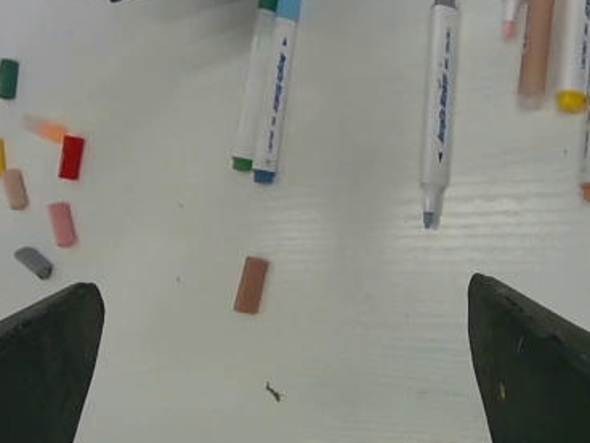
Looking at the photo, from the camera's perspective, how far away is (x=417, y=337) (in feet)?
0.989

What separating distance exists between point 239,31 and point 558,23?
0.183m

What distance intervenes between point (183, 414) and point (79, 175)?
7.15 inches

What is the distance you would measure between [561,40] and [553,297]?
111mm

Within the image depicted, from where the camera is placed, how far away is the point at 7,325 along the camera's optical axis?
11.3 cm

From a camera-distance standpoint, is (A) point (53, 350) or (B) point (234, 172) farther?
(B) point (234, 172)

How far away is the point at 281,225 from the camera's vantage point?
349 millimetres

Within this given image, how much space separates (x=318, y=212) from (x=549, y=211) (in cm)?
11.7

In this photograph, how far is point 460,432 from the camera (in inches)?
11.27

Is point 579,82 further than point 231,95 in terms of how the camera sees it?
No

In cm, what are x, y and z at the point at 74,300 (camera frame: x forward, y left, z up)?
(13.4, 4.6, -1.7)

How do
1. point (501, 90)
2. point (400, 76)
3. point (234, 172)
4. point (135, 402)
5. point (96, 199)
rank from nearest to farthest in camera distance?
1. point (501, 90)
2. point (400, 76)
3. point (234, 172)
4. point (135, 402)
5. point (96, 199)

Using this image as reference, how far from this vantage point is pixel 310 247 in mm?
337

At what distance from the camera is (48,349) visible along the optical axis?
12.0 centimetres

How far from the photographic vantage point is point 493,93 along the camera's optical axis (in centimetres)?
29.2

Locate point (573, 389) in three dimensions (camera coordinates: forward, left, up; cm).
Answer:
(9.0, -4.0, -2.4)

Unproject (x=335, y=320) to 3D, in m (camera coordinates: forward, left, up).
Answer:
(0.326, -0.021, -0.051)

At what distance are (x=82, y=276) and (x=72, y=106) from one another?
122 mm

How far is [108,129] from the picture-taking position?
431 mm

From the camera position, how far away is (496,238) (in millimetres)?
285

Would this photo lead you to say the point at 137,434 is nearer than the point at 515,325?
No

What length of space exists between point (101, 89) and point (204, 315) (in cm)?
18.0

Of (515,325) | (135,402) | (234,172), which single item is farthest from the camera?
(135,402)
